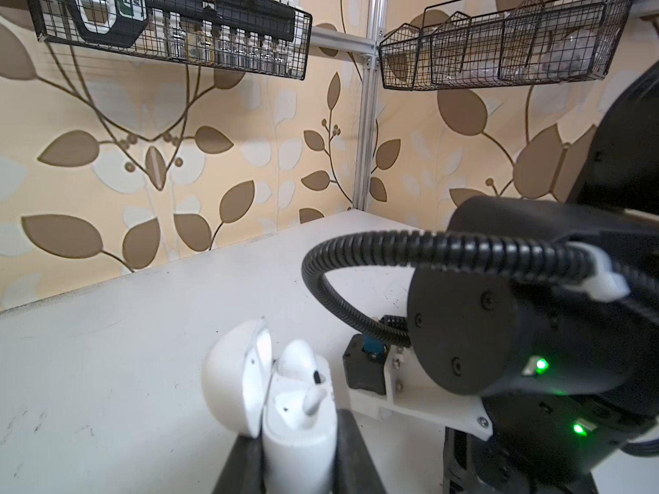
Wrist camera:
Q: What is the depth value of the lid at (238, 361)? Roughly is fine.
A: 8 centimetres.
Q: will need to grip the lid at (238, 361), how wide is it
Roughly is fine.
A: 2 centimetres.
